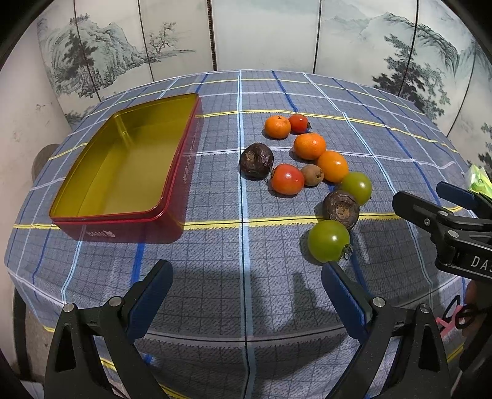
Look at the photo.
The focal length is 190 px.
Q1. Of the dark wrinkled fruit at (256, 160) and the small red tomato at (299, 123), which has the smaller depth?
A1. the dark wrinkled fruit

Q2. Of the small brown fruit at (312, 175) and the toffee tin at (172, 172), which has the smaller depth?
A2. the toffee tin

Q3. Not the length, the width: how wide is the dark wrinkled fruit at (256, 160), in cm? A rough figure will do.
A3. 4 centimetres

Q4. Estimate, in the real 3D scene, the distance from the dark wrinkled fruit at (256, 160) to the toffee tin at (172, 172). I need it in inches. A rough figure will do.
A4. 4 inches

